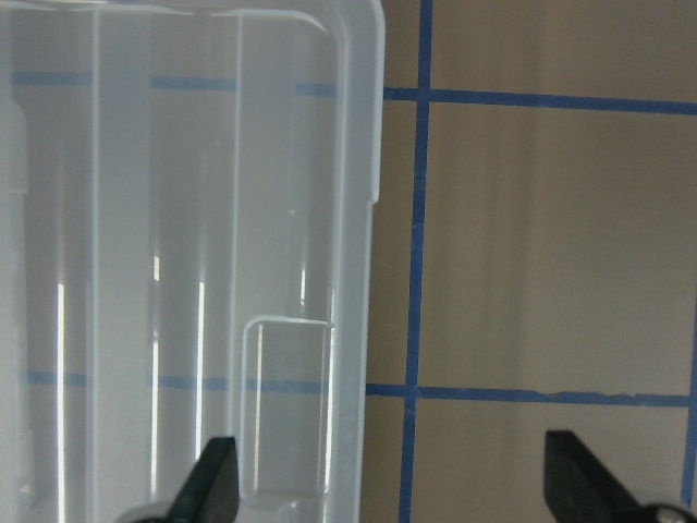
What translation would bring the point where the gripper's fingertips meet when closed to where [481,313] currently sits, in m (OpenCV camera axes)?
(0.095, -0.016, 0.253)

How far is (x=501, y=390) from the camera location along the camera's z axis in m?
0.418

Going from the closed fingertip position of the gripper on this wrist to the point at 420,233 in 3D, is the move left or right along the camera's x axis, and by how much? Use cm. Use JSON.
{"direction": "right", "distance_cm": 4.5}

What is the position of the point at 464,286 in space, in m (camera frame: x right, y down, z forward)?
(0.092, 0.020, 0.411)

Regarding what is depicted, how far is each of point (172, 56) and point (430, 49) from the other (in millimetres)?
202

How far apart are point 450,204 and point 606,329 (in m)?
0.165

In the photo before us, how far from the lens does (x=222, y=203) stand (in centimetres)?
40.3

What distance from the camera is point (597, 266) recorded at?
0.412 m

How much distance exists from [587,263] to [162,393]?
362 mm

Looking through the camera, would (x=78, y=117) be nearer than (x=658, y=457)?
Yes

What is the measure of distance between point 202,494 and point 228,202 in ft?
1.024

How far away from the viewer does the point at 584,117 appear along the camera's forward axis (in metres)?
0.403

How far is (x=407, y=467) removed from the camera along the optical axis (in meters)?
0.421

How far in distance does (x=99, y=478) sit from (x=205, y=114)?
12.20 inches

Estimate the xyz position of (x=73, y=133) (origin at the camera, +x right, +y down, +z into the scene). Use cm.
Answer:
(-21.8, -10.1, 39.7)

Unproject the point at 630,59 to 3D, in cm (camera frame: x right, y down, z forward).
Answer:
(22.2, -16.1, 40.1)

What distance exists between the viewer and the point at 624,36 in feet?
1.310

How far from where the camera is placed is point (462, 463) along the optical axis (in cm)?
42.2

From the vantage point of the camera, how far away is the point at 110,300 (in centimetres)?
40.7

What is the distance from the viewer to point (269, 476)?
1.378ft

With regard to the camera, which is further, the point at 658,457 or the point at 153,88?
the point at 658,457

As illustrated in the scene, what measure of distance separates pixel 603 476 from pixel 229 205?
339 mm

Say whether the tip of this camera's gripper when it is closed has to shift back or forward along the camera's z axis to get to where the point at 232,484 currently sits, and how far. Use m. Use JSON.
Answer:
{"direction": "back", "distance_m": 0.021}

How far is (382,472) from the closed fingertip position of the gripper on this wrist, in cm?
28.7
